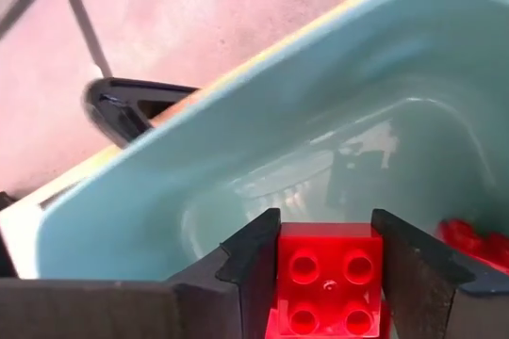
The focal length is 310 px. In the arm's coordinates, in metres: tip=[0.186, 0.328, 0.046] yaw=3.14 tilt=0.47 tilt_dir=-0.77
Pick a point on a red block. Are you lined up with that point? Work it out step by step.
Red block: at (329, 282)
Going straight down, the gripper lands at: (325, 225)
Error right in the image ≈ 0.006 m
Error up in the image ≈ -0.013 m
Image right, in the arm's axes = (cos(yaw), sin(yaw)) = (cos(3.14), sin(3.14)) = (-1.000, 0.002)
Image up, in the arm's axes = (-sin(yaw), cos(yaw)) = (-0.002, -1.000)
Move = error right × image right + error up × image up = 0.006 × (-1.000, 0.002) + (-0.013) × (-0.002, -1.000) = (-0.006, 0.013) m
Target = tip + move = (0.186, 0.328) + (-0.006, 0.013) = (0.180, 0.341) m
Length of the move = √((-0.006)² + 0.013²) = 0.014 m
Lined up (within 0.02 m)? 0.014 < 0.02, so yes
